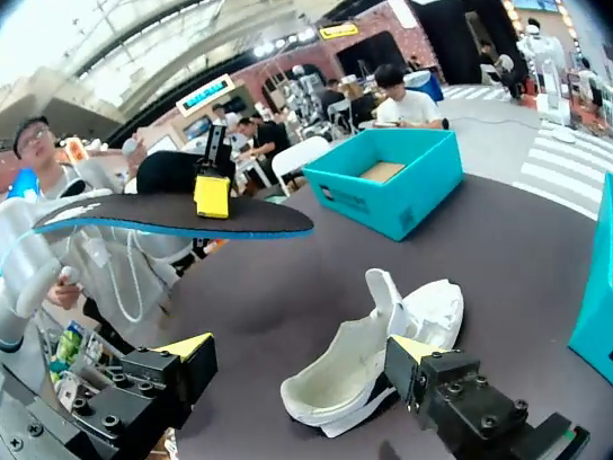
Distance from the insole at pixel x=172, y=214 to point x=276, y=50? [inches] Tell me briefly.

Approximately 280 inches.

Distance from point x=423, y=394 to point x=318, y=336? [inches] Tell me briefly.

Approximately 14 inches.

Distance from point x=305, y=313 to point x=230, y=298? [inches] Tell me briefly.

Approximately 10 inches.

